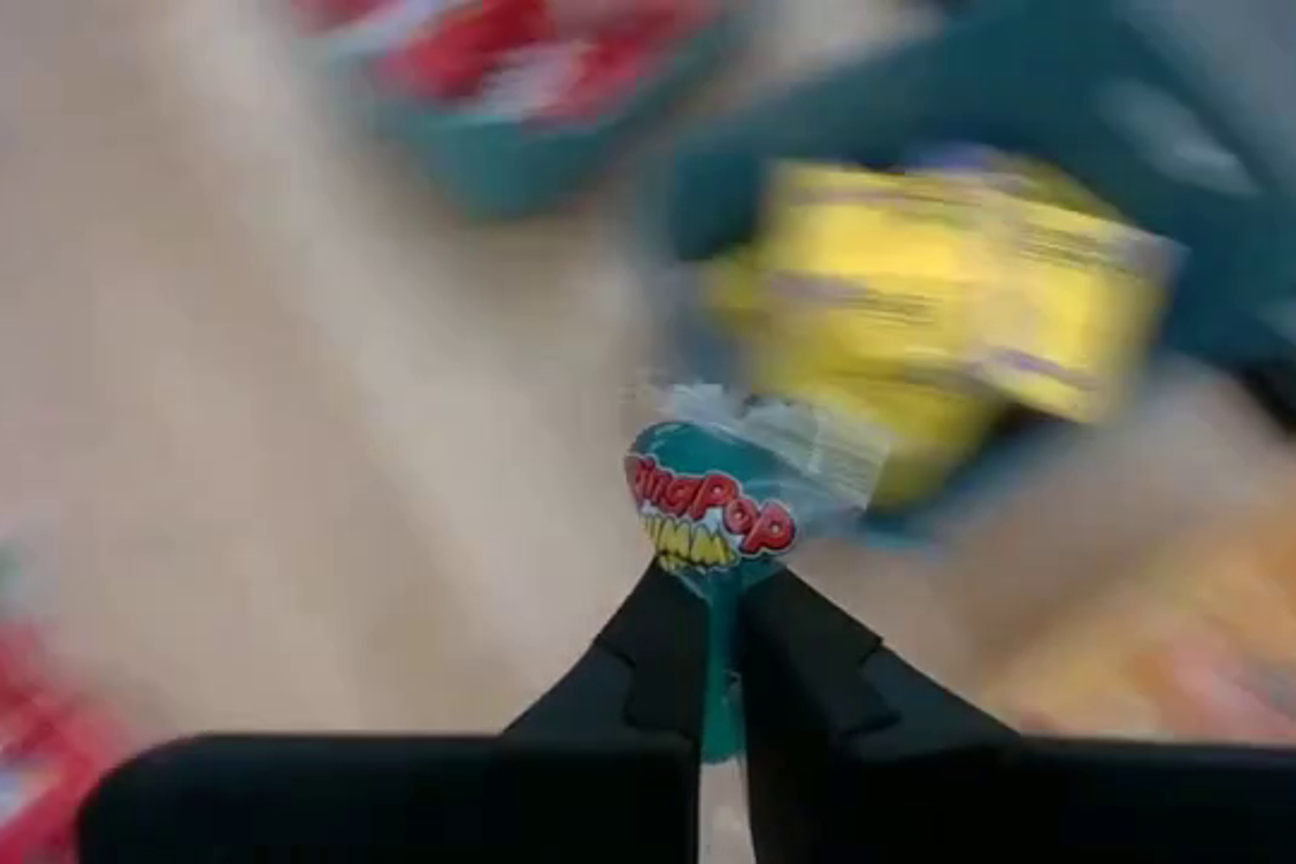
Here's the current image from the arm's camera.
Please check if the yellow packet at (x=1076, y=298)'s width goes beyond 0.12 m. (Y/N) N
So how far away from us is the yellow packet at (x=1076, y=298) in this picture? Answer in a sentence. Along the camera's viewing axis, the yellow packet at (x=1076, y=298) is 27.1 cm out.
